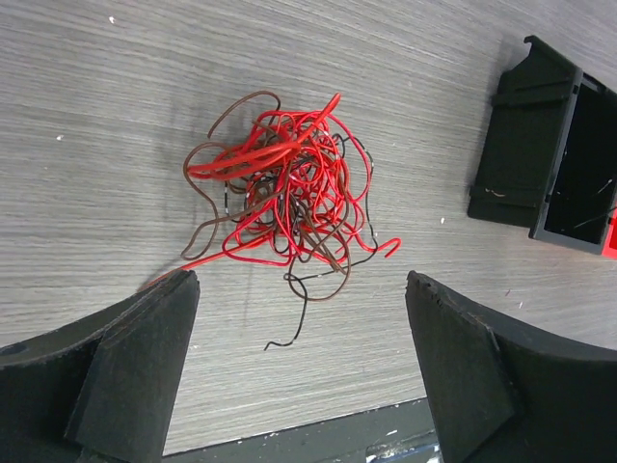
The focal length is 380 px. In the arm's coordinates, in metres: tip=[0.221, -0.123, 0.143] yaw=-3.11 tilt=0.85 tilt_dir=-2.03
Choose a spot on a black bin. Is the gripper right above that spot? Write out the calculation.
Black bin: at (547, 171)
Where the gripper would land: (213, 234)
Error right in the image ≈ 0.255 m
Error up in the image ≈ 0.045 m
Image right, in the arm's axes = (cos(yaw), sin(yaw)) = (cos(-3.11), sin(-3.11)) = (-1.000, -0.032)
Image up, in the arm's axes = (-sin(yaw), cos(yaw)) = (0.032, -1.000)
Move = error right × image right + error up × image up = 0.255 × (-1.000, -0.032) + 0.045 × (0.032, -1.000) = (-0.254, -0.053) m
Goal = tip + move = (0.221, -0.123) + (-0.254, -0.053) = (-0.033, -0.176) m
Length of the move = √((-0.254)² + (-0.053)²) = 0.259 m
Lined up (within 0.02 m)? 0.259 ≥ 0.02, so no
